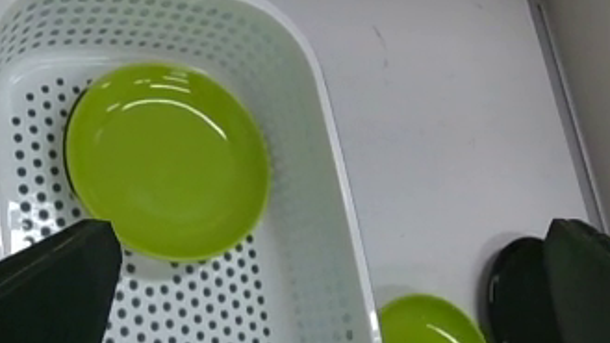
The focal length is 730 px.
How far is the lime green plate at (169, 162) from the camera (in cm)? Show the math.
True span ≈ 14.8 cm
Edge pixels: (91, 86), (242, 236)
Span in pixels = √((242 − 91)² + (236 − 86)²) = 213 px
Depth = focal length × true span ÷ span in pixels = 730 × 14.8 ÷ 213 = 50.7 cm
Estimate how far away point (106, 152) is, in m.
0.495
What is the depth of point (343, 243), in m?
0.517
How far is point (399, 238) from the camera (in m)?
0.656
